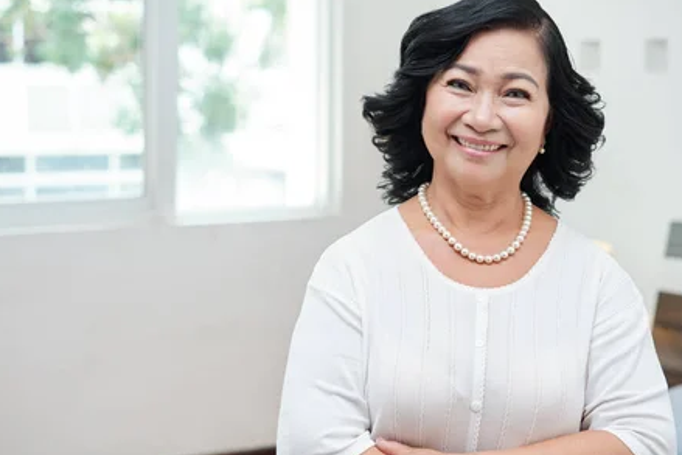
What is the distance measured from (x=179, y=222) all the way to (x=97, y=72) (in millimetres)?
586

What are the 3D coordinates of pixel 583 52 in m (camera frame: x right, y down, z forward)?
(0.80, -0.58, 4.22)

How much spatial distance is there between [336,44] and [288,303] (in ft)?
3.20

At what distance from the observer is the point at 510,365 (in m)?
1.46

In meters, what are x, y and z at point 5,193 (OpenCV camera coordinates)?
(-1.08, -0.11, 4.15)

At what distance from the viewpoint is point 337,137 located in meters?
4.77

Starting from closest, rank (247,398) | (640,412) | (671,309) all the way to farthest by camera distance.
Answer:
(640,412)
(671,309)
(247,398)

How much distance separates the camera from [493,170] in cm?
149

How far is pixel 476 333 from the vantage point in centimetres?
146

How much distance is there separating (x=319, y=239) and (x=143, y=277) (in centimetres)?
72

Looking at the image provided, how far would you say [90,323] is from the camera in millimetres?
4221

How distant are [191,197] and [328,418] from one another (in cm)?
320

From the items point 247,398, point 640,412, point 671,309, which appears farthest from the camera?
point 247,398

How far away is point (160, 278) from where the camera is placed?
436 cm

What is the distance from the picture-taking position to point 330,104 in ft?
15.6

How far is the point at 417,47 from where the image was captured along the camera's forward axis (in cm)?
152

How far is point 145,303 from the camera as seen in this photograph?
4.34m

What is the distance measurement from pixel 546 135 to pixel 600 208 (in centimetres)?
264

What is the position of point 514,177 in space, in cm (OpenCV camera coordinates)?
(21, -6, 152)

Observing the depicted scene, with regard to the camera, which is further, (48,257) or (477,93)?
(48,257)

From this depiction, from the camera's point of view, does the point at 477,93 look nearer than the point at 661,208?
Yes

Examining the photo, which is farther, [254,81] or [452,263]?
[254,81]

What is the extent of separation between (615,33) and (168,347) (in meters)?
1.82
